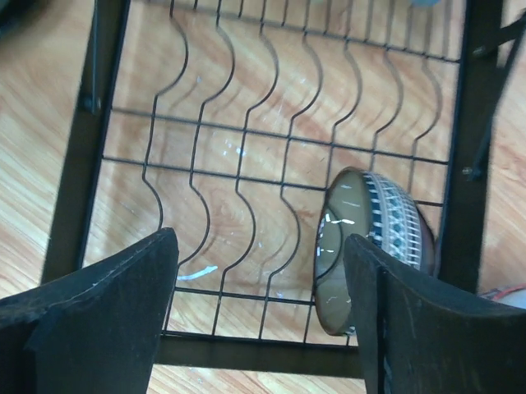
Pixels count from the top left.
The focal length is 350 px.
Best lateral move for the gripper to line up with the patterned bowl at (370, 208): right.
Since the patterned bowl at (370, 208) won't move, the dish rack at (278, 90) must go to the right in the image to meet it.
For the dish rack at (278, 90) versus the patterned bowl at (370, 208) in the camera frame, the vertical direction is up.
